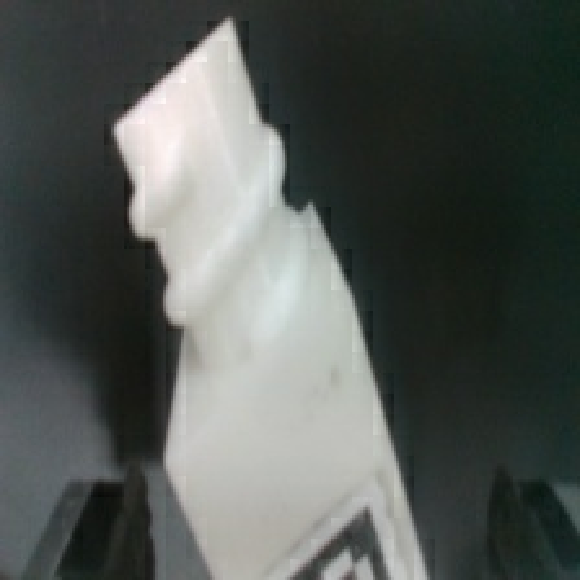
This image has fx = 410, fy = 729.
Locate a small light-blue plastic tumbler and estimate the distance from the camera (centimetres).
I can't find the small light-blue plastic tumbler in this picture.

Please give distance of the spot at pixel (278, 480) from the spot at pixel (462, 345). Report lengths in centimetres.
My estimate is 5.6 cm.

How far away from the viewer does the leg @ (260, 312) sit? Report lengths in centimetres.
6.4 cm, roughly.

